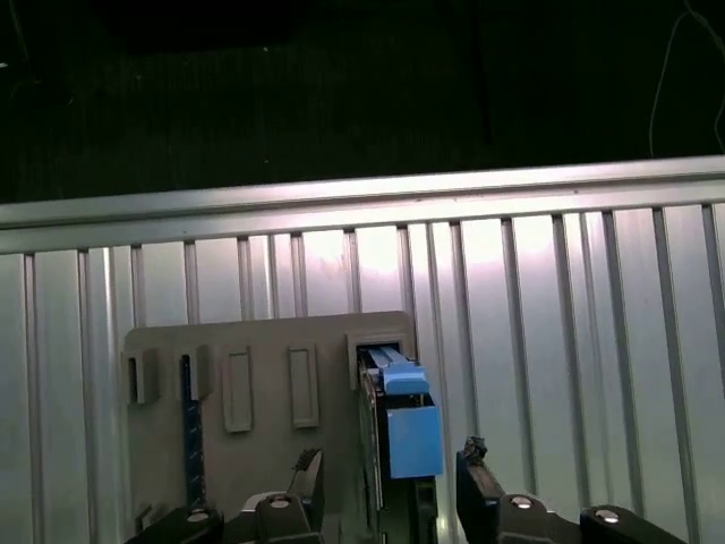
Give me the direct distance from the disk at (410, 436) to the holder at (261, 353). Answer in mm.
172
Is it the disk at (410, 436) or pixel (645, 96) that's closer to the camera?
disk at (410, 436)
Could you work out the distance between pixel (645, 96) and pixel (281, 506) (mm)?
1437
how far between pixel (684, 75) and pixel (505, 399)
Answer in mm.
1321
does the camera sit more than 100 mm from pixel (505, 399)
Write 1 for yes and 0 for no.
1
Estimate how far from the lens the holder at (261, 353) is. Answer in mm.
319
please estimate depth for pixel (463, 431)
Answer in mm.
328
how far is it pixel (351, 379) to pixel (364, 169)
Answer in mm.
895
